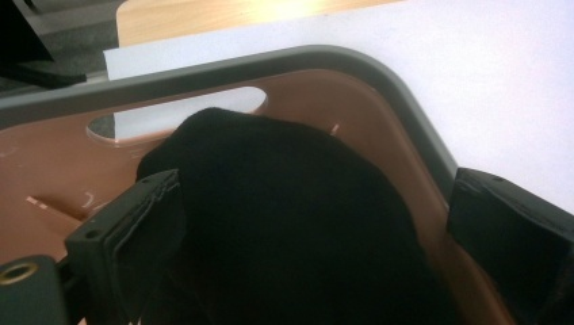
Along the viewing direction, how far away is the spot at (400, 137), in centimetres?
13.0
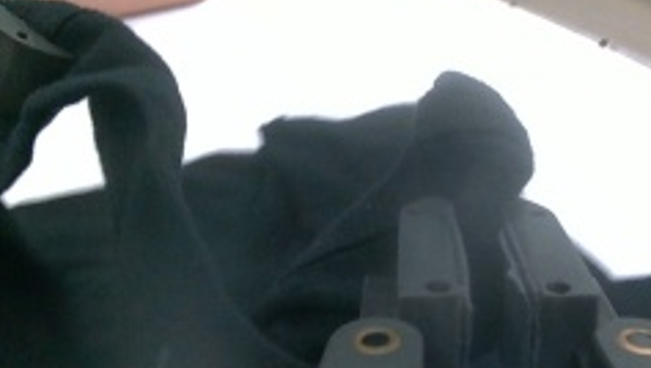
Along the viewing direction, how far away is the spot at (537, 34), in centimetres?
50.6
